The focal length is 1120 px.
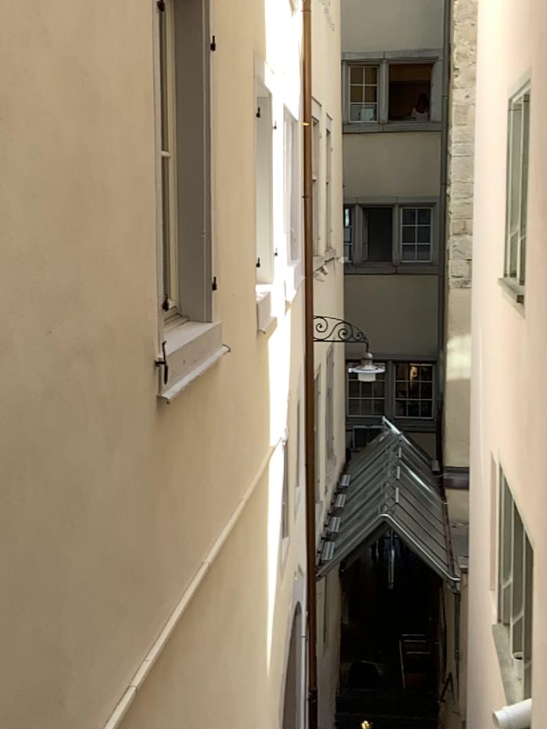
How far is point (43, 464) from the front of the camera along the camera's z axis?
9.38ft

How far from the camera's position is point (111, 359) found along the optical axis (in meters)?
3.54

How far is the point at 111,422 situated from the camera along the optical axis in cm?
356

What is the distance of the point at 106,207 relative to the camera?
3412 millimetres

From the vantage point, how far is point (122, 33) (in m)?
3.61

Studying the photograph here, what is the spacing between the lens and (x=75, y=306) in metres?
3.09

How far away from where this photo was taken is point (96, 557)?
337 centimetres
